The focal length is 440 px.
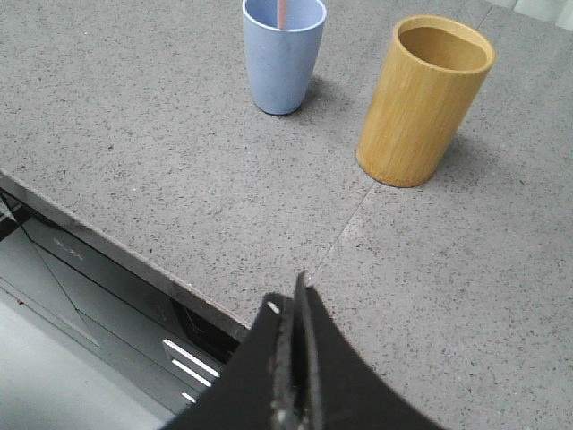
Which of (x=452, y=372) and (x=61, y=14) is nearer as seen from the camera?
(x=452, y=372)

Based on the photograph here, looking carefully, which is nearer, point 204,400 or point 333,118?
point 204,400

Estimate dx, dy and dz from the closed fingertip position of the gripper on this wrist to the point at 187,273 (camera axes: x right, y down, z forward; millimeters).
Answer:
(-79, 23, 233)

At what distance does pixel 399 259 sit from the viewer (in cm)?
37.5

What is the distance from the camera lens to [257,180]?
1.367ft

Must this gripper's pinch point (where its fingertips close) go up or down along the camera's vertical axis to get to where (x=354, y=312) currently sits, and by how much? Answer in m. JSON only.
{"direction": "down", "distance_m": 0.051}

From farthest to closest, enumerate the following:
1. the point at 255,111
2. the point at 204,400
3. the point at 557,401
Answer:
the point at 255,111
the point at 557,401
the point at 204,400

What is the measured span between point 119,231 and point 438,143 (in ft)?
0.920

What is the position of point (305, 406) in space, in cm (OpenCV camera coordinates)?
(0.4, 3.8, 8.5)

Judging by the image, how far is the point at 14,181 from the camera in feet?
1.296

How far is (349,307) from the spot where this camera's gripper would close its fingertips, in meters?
0.237

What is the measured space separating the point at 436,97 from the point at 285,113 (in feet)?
0.581

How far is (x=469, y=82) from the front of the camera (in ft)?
1.092

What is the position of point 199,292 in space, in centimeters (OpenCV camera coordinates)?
(-6.5, 6.8, 34.1)

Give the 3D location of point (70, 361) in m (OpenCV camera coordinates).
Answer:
(-0.511, 0.375, 1.064)

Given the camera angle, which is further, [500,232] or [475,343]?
[500,232]

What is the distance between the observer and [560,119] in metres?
0.517

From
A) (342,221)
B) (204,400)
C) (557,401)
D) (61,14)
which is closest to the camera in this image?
(204,400)

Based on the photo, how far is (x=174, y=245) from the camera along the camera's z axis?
364 millimetres

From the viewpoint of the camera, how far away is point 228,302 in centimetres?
33.7

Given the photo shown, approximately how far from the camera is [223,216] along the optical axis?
38.7cm

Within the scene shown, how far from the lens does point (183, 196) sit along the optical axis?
0.397 meters

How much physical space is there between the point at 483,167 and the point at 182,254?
1.022ft

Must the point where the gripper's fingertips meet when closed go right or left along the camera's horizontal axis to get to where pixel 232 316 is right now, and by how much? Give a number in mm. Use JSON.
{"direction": "left", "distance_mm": 42}

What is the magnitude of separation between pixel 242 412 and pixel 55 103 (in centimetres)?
47.5

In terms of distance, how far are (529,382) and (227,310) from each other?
0.224 meters

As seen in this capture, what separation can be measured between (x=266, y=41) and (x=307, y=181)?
0.132 meters
